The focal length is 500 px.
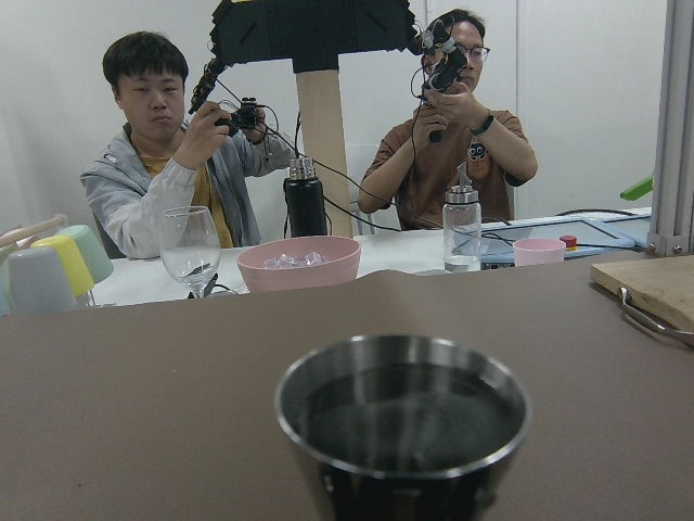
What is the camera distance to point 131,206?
1.28 metres

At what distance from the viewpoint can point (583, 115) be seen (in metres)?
2.46

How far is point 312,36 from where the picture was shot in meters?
1.07

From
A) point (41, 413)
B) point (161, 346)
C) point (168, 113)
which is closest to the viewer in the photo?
point (41, 413)

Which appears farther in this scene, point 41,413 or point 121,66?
point 121,66

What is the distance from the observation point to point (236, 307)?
55.1 cm

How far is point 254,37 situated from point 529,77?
173.4cm

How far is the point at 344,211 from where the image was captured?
1174 millimetres

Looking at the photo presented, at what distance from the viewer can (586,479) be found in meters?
0.26

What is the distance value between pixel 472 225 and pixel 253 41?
0.63 meters

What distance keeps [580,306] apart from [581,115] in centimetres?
231.7

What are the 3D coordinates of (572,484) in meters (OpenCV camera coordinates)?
(0.114, 0.113, 0.256)

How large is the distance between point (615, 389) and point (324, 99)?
3.027ft

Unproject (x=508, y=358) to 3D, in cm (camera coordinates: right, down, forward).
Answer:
(12.3, 7.4, 38.9)

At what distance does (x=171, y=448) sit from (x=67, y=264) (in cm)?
50.4

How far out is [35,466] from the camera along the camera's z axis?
0.31m

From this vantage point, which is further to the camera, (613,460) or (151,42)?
(151,42)

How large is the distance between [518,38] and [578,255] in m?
1.82

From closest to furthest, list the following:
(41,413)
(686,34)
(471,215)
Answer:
(41,413) → (686,34) → (471,215)

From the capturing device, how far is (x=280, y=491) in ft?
0.89

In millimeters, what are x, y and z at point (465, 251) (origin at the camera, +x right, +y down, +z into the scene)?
(189, -19, 809)

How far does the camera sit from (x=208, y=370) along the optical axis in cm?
41.2

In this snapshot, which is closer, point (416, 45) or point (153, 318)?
point (153, 318)
